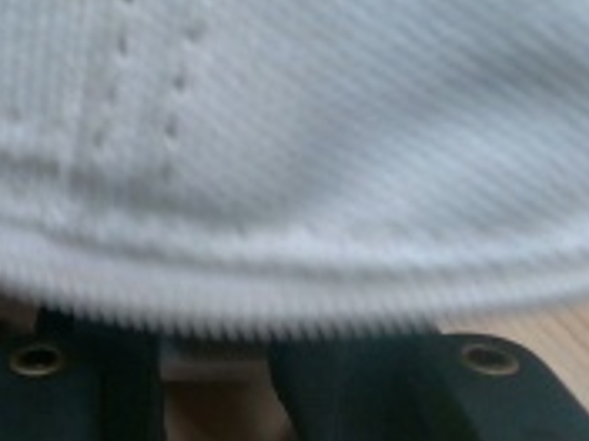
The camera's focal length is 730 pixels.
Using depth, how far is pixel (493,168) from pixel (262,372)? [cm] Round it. About 5 cm.
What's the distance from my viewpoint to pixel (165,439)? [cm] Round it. About 9 cm.
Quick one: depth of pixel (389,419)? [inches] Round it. About 3 in.
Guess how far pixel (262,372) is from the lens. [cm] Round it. About 9 cm.
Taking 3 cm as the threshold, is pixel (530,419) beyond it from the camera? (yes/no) Yes.
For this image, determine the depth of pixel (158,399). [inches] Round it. About 3 in.
